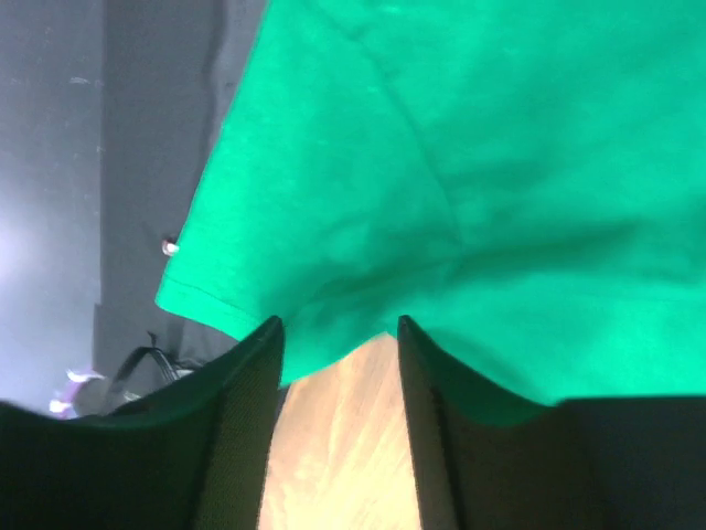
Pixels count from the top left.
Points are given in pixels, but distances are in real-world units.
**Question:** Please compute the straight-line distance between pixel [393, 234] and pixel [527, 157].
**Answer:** ~6 centimetres

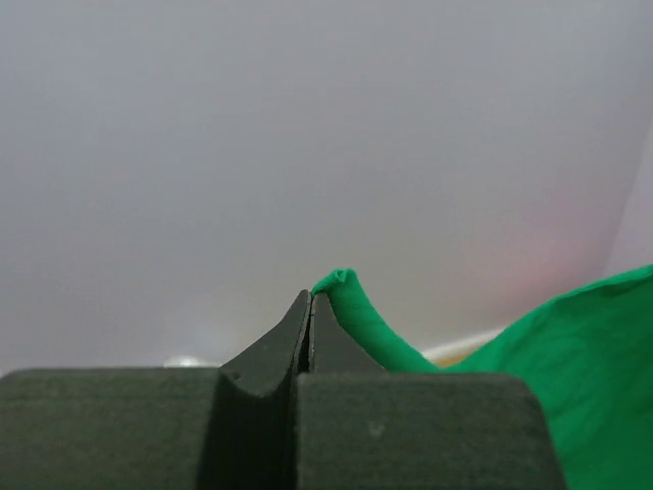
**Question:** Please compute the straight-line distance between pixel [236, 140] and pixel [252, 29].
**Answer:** ~13 centimetres

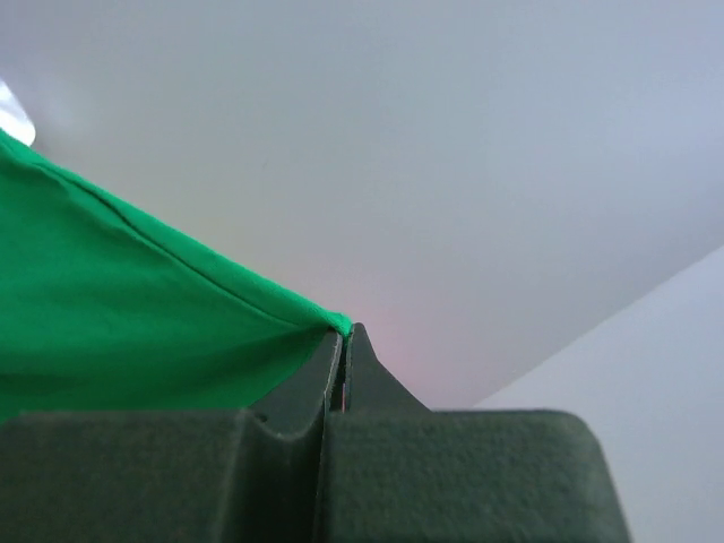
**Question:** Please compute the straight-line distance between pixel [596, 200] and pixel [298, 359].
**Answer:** ~54 centimetres

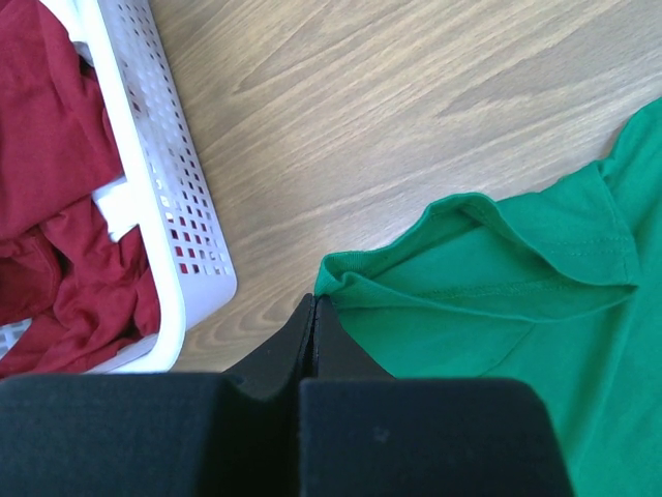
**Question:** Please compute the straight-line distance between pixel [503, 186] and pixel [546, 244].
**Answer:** ~4 centimetres

